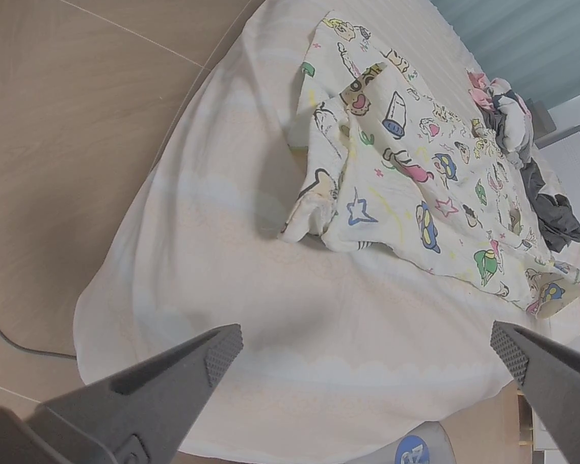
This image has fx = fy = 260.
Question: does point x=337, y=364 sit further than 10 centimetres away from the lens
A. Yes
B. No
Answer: A

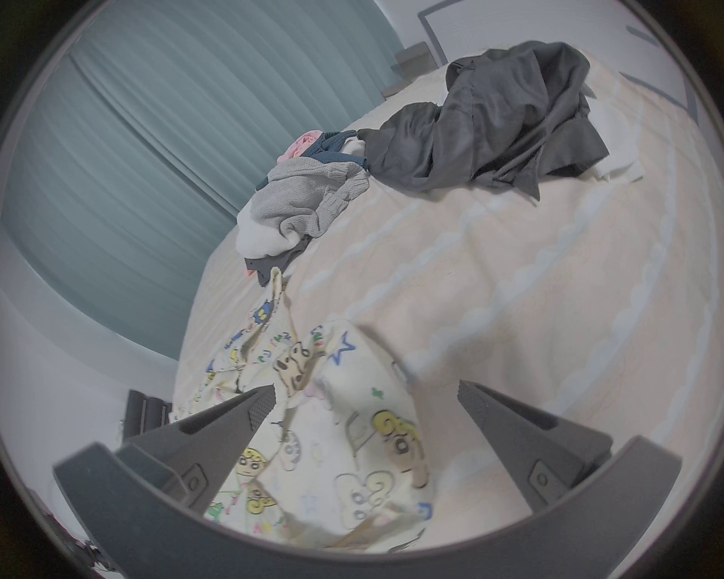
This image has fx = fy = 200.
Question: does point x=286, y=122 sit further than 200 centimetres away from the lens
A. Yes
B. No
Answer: B

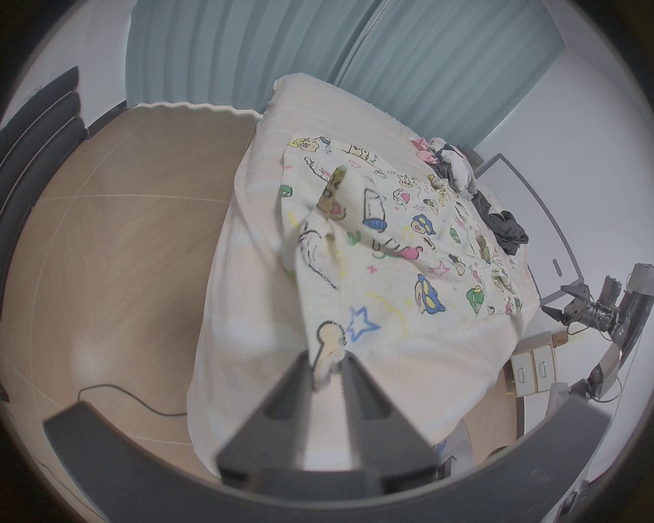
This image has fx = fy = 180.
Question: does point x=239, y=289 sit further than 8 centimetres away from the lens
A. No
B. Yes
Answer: B

